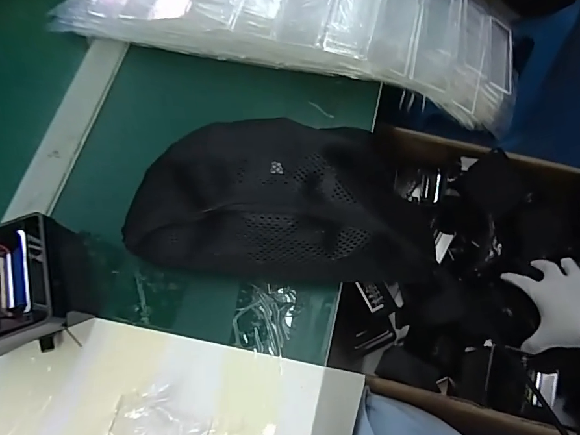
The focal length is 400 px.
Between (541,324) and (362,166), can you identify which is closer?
(362,166)

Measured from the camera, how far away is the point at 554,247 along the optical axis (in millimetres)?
596

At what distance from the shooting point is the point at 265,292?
38.3 cm

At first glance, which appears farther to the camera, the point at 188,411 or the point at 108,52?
the point at 108,52

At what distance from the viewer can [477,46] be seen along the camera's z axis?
0.389 metres

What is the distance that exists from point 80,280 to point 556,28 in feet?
3.241

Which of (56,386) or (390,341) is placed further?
(390,341)

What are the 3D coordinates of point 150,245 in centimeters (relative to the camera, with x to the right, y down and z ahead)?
(-12.4, 2.6, 38.7)

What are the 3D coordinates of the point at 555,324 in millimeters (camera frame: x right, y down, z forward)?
(343, 138, 468)

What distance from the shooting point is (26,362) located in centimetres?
37.2

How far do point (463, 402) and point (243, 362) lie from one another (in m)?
0.331

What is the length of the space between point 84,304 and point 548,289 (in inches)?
21.50

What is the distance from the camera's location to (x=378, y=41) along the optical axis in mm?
362

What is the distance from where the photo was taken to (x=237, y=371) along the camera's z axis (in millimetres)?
357

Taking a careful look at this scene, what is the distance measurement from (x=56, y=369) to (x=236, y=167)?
23.4cm

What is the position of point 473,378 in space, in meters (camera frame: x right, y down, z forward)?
(0.282, 0.247, 0.571)

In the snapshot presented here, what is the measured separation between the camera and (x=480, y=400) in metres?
0.554

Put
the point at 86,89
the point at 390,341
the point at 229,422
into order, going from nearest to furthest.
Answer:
the point at 229,422, the point at 86,89, the point at 390,341

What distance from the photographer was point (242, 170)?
0.343 meters

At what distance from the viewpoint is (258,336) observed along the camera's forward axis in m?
0.369

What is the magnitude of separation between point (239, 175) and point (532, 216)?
0.528 m

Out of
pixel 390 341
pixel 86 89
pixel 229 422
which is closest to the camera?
pixel 229 422

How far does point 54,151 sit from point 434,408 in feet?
1.747
